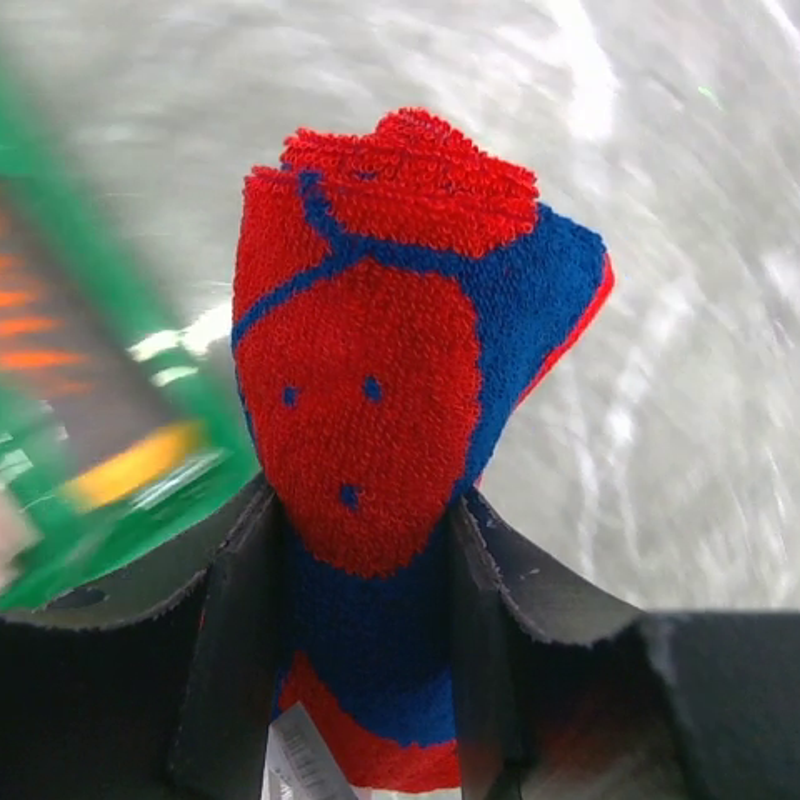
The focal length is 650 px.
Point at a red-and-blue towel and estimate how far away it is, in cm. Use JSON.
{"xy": [410, 284], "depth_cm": 10.8}
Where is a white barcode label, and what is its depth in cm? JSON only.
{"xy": [300, 759], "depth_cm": 13.1}
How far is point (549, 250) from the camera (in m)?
0.11
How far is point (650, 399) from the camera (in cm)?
37.4
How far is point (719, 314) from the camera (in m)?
0.38
